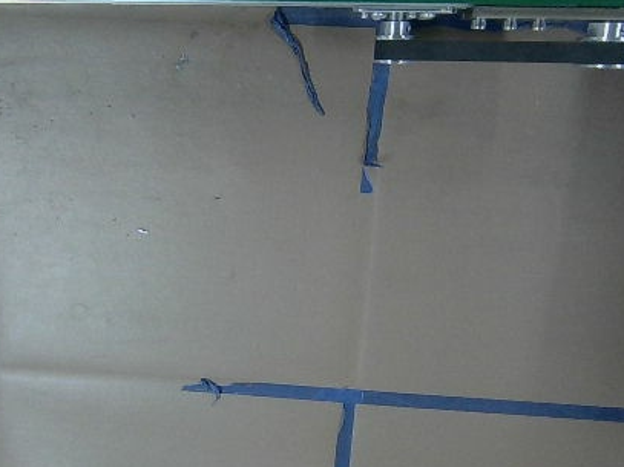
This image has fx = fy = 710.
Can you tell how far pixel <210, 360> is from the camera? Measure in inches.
18.7 in
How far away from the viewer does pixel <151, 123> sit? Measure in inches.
17.2 in
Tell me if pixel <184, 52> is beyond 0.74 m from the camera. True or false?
false
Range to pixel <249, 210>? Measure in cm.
45.0 cm
